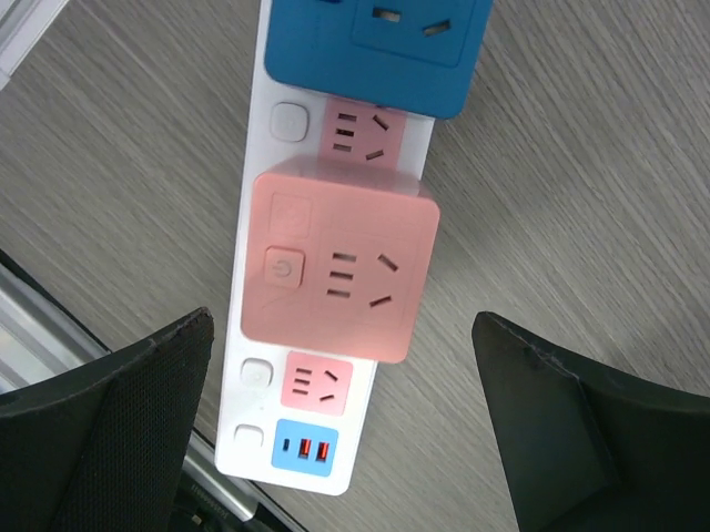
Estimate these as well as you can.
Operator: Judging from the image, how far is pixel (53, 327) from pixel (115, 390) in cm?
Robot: approximately 21.6 cm
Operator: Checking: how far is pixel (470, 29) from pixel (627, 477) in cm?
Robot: approximately 11.0 cm
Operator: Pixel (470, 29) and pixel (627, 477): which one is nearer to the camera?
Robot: pixel (627, 477)
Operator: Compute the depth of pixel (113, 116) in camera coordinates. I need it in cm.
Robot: approximately 21.7 cm
